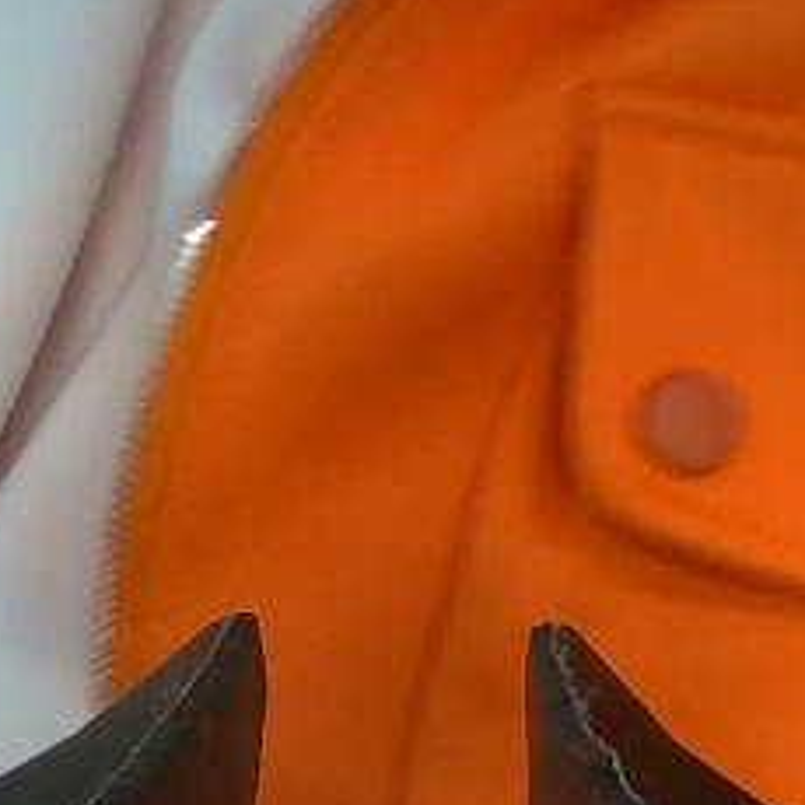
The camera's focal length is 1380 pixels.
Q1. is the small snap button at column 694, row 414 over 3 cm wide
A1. no

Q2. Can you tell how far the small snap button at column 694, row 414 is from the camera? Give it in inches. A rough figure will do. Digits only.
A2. 8

